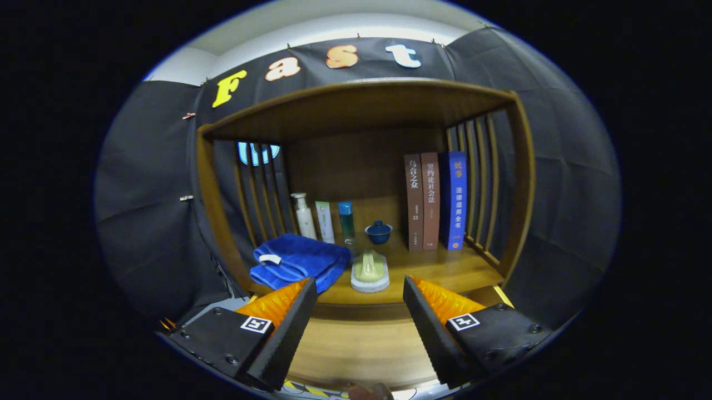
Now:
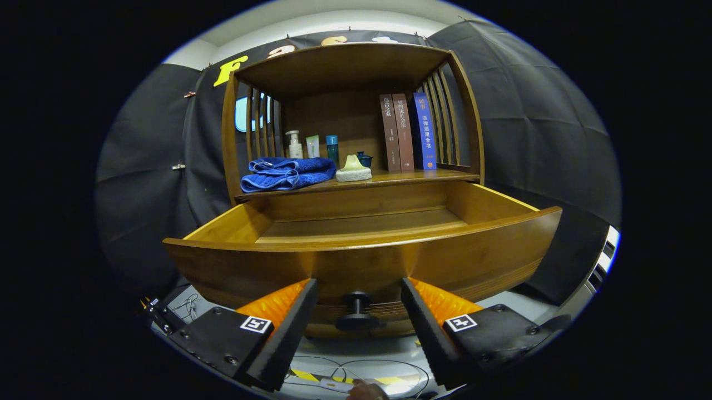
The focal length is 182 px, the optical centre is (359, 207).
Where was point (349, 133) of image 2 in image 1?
[364, 189]
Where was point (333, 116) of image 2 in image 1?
[346, 168]
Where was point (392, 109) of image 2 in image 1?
[420, 177]
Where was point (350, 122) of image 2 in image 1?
[366, 175]
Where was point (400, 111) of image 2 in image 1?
[430, 180]
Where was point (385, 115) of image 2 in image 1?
[410, 186]
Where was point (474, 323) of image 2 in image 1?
on the gripper
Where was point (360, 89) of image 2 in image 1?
[378, 130]
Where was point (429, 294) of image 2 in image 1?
on the gripper
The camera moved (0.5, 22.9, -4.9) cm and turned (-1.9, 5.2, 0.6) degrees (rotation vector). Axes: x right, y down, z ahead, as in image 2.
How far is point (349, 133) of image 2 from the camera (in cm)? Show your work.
Same point in image 1: (364, 189)
Lens distortion: too large to triangulate
Estimated depth ≈ 62.3 cm
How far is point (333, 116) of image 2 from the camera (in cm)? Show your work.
Same point in image 1: (346, 168)
Lens distortion: too large to triangulate
Estimated depth ≈ 60.2 cm
